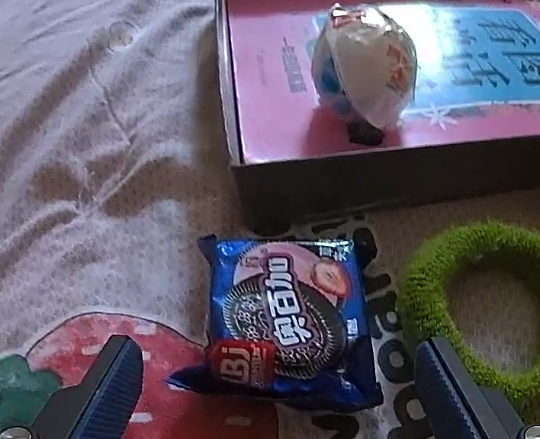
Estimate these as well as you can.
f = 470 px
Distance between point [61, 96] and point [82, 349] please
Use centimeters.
16.7 cm

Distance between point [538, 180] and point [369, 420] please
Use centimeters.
13.7 cm

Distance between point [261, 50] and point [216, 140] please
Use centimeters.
8.2 cm

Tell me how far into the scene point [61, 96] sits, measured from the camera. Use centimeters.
26.1 cm

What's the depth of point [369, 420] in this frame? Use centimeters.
14.6 cm

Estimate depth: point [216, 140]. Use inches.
9.2 in

